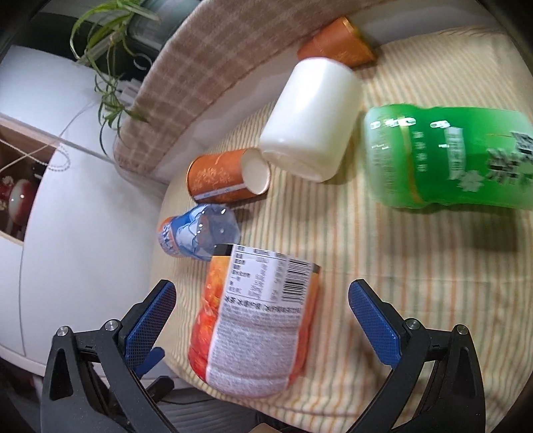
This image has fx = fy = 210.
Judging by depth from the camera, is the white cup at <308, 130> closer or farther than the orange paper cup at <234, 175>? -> Closer
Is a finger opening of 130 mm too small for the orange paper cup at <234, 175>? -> No
